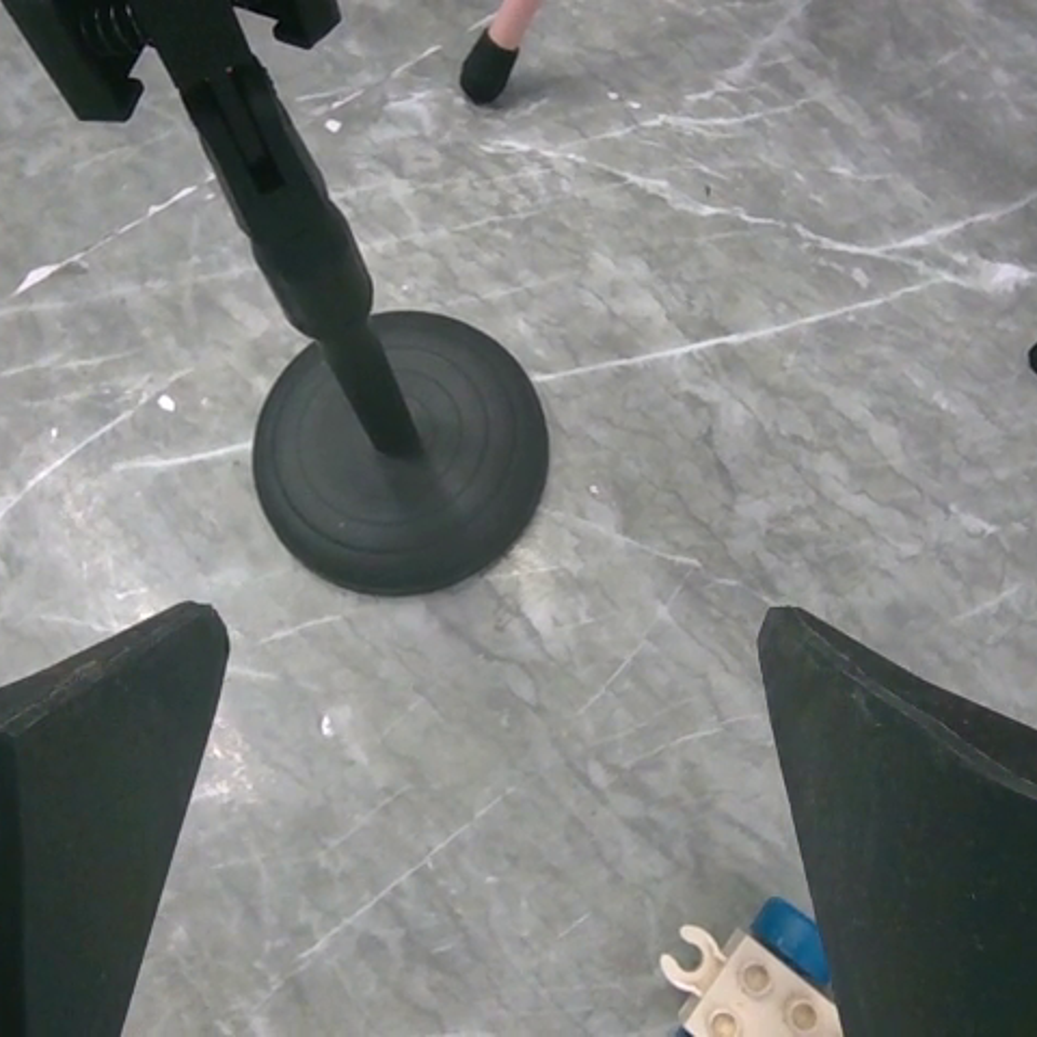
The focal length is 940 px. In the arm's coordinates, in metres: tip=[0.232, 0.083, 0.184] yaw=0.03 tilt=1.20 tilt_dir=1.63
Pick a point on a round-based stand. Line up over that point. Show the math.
Round-based stand: at (398, 523)
Spot straight below the gripper: (542, 739)
Gap right in the image ~ -0.050 m
Gap up in the image ~ 0.074 m
Image right, in the arm's axes = (cos(yaw), sin(yaw)) = (cos(0.03), sin(0.03)) = (1.000, 0.030)
Image up, in the arm's axes = (-sin(yaw), cos(yaw)) = (-0.030, 1.000)
Move = gap right * image right + gap up * image up = -0.050 * (1.000, 0.030) + 0.074 * (-0.030, 1.000) = (-0.052, 0.072) m
Goal = tip + move = (0.232, 0.083) + (-0.052, 0.072) = (0.180, 0.155) m
Length of the move = sqrt((-0.052)**2 + 0.072**2) = 0.089 m
Lined up before the move (within 0.02 m)? 0.089 >= 0.02, so no
